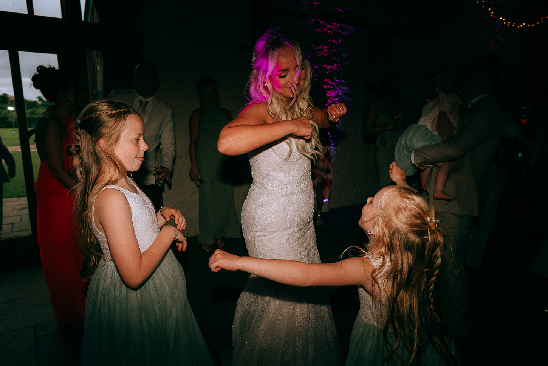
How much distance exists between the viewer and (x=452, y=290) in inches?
83.2

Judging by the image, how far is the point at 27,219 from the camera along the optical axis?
4.06 m

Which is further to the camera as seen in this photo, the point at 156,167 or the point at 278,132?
the point at 156,167

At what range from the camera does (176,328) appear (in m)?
1.48

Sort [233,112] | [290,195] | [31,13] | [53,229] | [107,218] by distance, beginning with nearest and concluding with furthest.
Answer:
1. [107,218]
2. [290,195]
3. [53,229]
4. [31,13]
5. [233,112]

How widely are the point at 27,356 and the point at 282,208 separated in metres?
2.12

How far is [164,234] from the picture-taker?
1450 mm

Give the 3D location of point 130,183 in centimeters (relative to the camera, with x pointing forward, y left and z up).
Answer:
(153, 70, 0)

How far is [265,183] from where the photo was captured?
182 centimetres

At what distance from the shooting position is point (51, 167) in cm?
232

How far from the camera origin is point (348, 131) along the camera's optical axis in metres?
6.00

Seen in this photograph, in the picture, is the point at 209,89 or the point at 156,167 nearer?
the point at 156,167

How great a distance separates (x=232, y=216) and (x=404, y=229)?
121 inches

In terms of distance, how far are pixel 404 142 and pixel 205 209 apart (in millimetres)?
2575

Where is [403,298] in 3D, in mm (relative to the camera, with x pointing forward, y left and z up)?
(1344, -554, -494)

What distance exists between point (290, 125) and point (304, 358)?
1.29 m

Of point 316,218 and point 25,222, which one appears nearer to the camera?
point 25,222

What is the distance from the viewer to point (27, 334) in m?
2.45

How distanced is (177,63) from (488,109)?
11.8 feet

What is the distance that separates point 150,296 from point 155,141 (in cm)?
223

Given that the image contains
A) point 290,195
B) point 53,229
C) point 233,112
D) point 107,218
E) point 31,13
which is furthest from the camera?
point 233,112

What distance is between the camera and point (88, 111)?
4.68ft

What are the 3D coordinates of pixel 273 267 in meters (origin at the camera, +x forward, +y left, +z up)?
(1.21, 0.00, -0.32)
